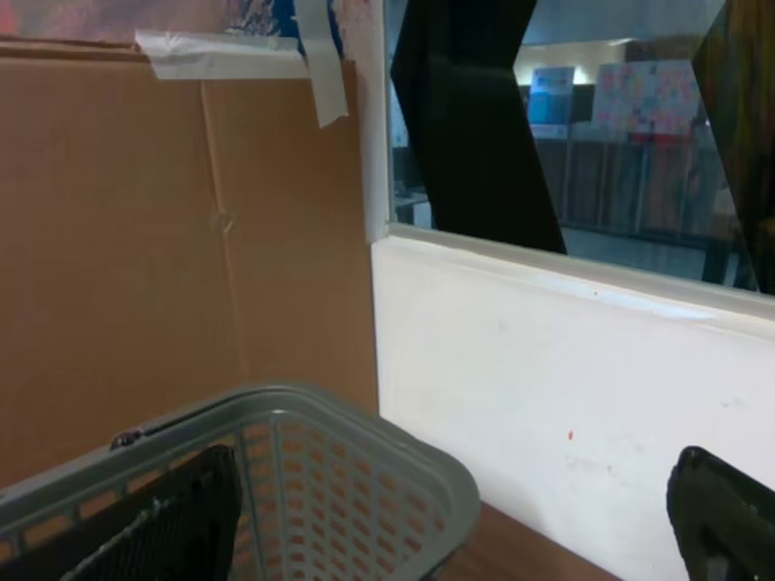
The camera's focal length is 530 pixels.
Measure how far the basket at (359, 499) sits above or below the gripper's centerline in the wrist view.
31.9 cm down.
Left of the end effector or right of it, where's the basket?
Left.
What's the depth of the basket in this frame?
49.1 cm.
